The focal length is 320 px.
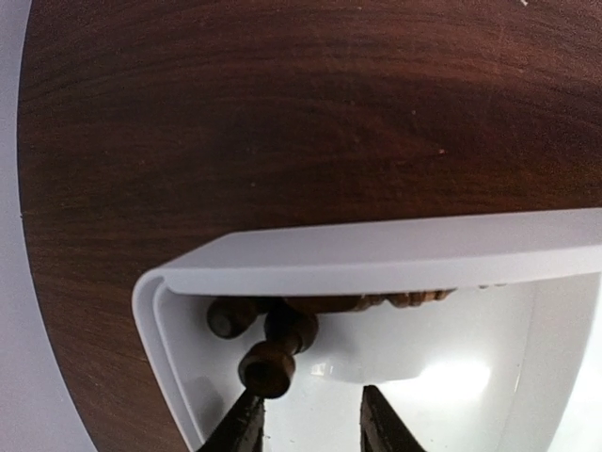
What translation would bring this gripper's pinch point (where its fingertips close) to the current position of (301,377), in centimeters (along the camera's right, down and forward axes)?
(-0.4, -0.3, 1.2)

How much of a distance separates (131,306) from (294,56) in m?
0.116

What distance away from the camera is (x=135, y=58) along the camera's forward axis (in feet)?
0.313

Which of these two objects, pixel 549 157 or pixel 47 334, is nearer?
pixel 549 157

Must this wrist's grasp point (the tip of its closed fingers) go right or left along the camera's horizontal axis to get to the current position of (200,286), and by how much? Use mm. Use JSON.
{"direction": "left", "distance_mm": 23}

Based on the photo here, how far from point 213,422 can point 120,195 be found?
0.088 meters

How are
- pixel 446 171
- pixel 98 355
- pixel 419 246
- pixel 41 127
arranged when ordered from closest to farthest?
1. pixel 419 246
2. pixel 446 171
3. pixel 41 127
4. pixel 98 355

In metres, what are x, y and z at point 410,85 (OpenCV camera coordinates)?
(0.029, -0.043, 0.081)

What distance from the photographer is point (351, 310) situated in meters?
0.082

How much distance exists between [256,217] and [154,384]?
0.100m

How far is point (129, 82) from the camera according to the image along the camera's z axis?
0.321 feet

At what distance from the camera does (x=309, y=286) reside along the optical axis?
5.6 cm

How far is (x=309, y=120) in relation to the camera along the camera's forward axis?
89 millimetres

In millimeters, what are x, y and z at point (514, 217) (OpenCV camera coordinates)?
(58, -5, 78)

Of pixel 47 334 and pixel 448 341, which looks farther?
pixel 47 334

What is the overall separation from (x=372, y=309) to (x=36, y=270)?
17.8 centimetres

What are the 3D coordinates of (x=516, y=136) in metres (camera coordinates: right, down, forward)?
(0.062, -0.029, 0.077)

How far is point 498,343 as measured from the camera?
0.291ft

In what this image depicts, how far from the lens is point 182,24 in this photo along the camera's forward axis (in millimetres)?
89

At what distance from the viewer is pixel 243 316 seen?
0.078 metres

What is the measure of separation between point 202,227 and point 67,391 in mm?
177

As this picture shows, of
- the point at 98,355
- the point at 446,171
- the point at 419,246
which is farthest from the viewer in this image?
the point at 98,355

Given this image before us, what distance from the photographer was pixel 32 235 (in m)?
0.128

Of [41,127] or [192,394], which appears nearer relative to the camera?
[192,394]

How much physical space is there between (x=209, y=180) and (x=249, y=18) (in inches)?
2.19

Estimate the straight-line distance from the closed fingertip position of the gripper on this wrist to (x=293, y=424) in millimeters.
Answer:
30

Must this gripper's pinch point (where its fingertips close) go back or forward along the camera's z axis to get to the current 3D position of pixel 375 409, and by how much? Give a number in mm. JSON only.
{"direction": "back", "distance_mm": 17}
